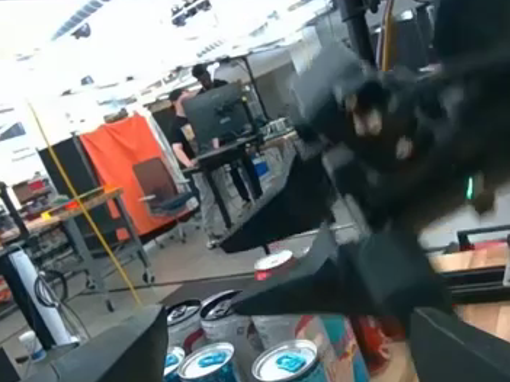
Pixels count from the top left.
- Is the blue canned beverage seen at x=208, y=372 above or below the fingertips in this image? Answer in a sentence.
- The blue canned beverage seen at x=208, y=372 appears below the fingertips in the image.
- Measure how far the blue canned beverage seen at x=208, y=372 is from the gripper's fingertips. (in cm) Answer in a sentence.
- Measured at the fingertips, my distance to the blue canned beverage seen at x=208, y=372 is 28.5 centimeters.
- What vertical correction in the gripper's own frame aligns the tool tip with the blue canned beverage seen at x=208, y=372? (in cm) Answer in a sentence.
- The up/down move of the end effector in its own frame that lines it up with the blue canned beverage seen at x=208, y=372 is 17.1 centimeters down.
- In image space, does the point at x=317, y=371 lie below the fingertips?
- Yes.
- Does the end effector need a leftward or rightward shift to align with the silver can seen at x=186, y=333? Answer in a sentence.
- The lateral correction needed for the silver can seen at x=186, y=333 is to the left.
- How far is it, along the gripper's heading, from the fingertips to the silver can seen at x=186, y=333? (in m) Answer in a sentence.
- In the gripper's forward direction, the gap from the tips to the silver can seen at x=186, y=333 measures 0.296 meters.
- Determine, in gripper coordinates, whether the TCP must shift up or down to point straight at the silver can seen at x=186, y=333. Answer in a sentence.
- In the end effector's frame, the vertical direction toward the silver can seen at x=186, y=333 is down.
